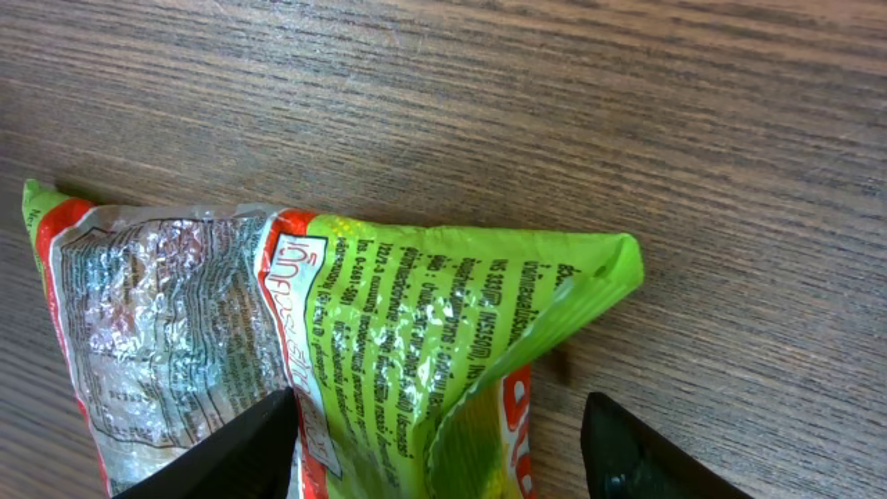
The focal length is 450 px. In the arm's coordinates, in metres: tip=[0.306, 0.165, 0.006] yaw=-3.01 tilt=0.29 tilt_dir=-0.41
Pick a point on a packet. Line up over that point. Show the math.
Packet: at (223, 304)
Where the gripper would land: (438, 413)
Error right in the picture ≈ -0.046 m
Error up in the picture ≈ 0.022 m
Picture right, in the arm's axes = (cos(yaw), sin(yaw)) = (cos(-3.01), sin(-3.01)) = (-0.991, -0.131)
Picture up, in the arm's axes = (-sin(yaw), cos(yaw)) = (0.131, -0.991)
Move = error right × picture right + error up × picture up = -0.046 × (-0.991, -0.131) + 0.022 × (0.131, -0.991) = (0.048, -0.016) m
New position = tip + move = (0.306, 0.165) + (0.048, -0.016) = (0.354, 0.149) m
Distance to move = √(0.048² + (-0.016)²) = 0.051 m
Lined up before moving (within 0.02 m)? 0.051 ≥ 0.02, so no
